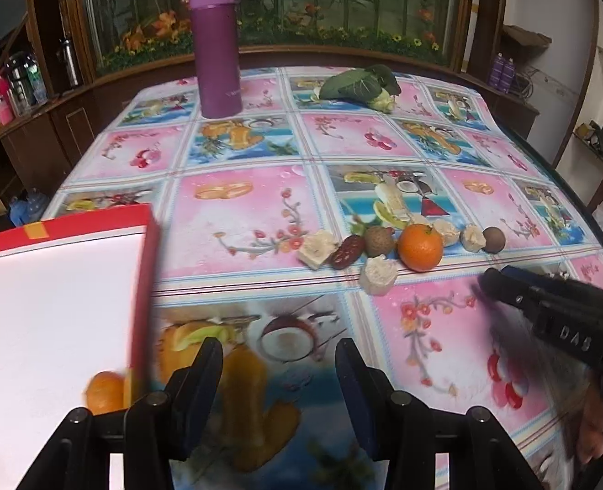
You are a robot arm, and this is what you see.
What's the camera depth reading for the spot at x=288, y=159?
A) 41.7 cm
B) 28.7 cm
B
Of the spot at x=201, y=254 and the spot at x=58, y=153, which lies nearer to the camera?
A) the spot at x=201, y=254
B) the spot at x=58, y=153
A
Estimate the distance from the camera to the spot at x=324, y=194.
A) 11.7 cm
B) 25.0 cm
B
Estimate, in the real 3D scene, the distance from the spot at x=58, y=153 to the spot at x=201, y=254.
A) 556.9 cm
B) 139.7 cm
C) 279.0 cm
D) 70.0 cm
B
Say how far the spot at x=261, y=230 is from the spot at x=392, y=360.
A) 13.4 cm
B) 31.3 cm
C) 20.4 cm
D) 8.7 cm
A
